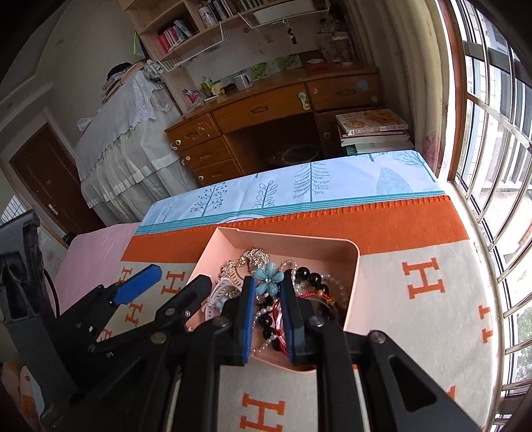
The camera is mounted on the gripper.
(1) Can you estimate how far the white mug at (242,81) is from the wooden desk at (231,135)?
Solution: 32.2 cm
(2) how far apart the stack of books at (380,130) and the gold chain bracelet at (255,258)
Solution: 61.9 cm
